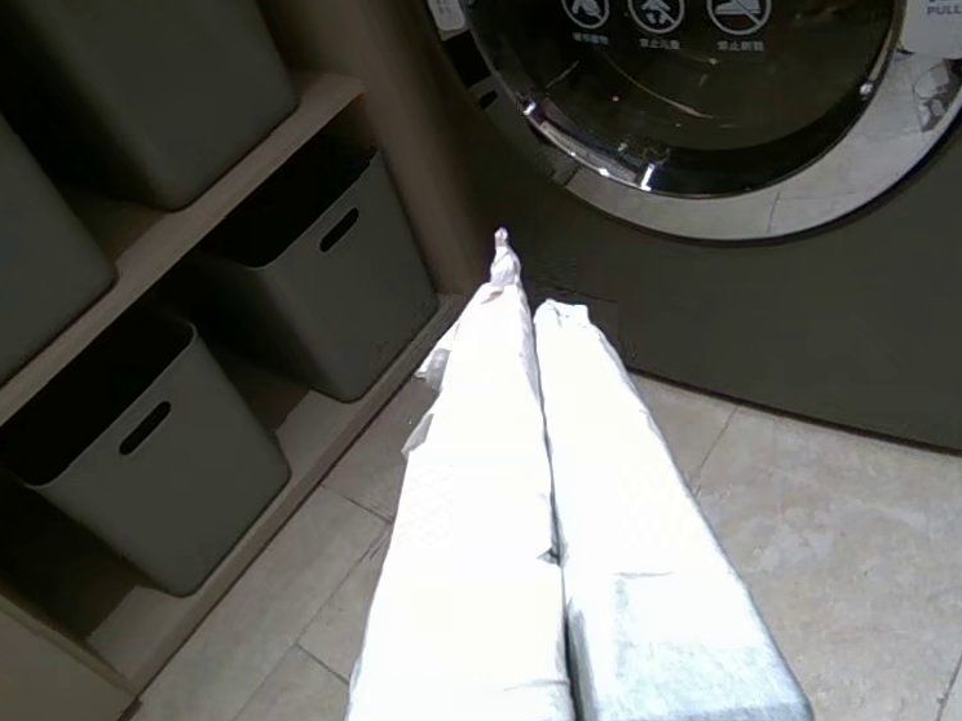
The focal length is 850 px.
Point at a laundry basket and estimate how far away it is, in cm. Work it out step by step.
Pixel: (138, 443)
Edge pixels: (85, 525), (219, 367)
Size in the image = √((219 − 85)² + (525 − 367)²) = 207 px
True size ≈ 25.0 cm
Depth = focal length × true size / size in the image = 850 × 25.0 / 207 = 102.7 cm
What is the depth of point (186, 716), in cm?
111.4
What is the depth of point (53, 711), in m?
1.050
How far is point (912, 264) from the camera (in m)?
0.816
